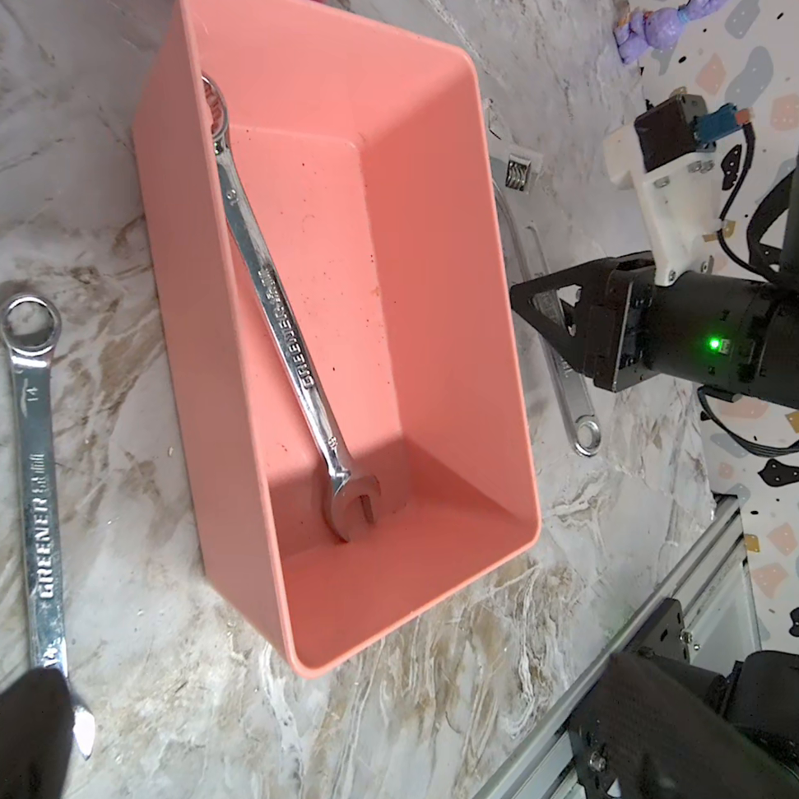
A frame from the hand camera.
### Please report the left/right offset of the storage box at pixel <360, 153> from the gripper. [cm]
1.3 cm to the right or so.

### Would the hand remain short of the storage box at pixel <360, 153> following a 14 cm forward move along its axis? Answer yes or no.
Yes

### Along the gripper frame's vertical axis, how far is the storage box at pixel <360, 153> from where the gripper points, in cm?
Shift 5.0 cm up to line up.

